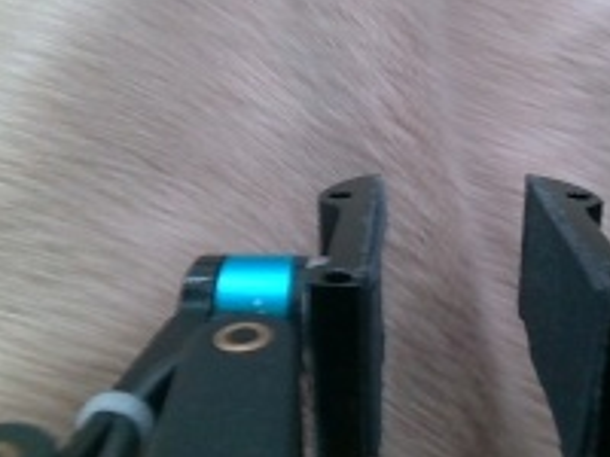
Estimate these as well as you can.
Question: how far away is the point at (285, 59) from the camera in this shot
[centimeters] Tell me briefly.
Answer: Looking through the camera, the point at (285, 59) is about 17.0 cm away.

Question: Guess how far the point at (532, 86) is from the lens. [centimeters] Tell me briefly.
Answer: Relative to the camera, the point at (532, 86) sits at a depth of 16.4 cm.

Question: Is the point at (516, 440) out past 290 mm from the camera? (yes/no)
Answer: no

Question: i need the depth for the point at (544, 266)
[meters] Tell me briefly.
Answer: In camera coordinates, the point at (544, 266) has a depth of 0.091 m.

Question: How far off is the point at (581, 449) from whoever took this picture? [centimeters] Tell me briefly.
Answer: The estimated depth of the point at (581, 449) from the camera is 7.5 cm.

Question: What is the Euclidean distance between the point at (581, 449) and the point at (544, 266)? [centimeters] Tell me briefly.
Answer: A string stretched from the point at (581, 449) to the point at (544, 266) would measure 2.6 cm.

